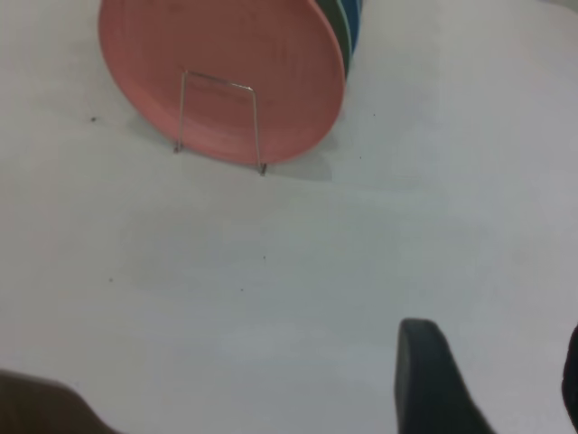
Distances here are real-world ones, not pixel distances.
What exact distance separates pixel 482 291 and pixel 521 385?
8.0 centimetres

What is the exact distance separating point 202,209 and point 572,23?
0.505 m

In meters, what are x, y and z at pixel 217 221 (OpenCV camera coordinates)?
(-0.059, 0.000, 0.483)

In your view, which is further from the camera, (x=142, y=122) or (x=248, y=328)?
(x=142, y=122)

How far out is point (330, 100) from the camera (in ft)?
1.445

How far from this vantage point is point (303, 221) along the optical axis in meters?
0.491

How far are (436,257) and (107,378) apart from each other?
0.289 m

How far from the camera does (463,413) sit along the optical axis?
0.288ft

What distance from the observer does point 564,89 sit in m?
0.604

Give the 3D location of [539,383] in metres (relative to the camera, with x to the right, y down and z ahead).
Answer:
(0.201, 0.128, 0.438)

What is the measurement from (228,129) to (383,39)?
23.0 centimetres

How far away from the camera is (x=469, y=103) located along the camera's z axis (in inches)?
22.93

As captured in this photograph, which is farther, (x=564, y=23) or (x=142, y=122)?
(x=564, y=23)

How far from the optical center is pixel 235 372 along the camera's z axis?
0.419m

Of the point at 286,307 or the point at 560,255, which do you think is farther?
the point at 560,255

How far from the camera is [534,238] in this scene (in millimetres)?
506

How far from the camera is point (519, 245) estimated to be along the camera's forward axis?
0.500 m

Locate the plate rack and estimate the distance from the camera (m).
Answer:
(219, 80), 0.462 m
